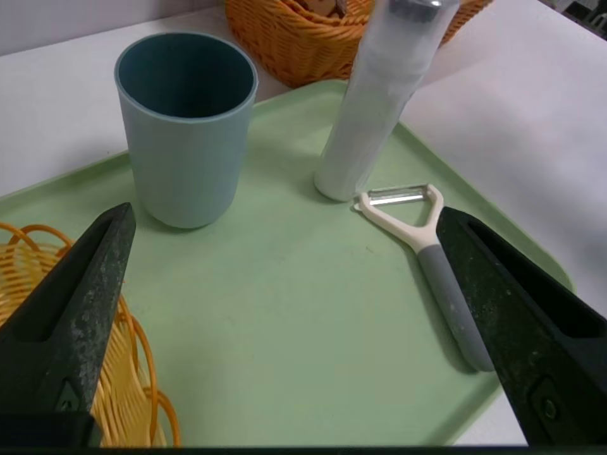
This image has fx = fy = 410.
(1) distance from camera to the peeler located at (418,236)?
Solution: Approximately 288 mm.
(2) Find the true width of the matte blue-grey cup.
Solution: Best guess: 65 mm.
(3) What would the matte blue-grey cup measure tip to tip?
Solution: I'd put the matte blue-grey cup at 114 mm.
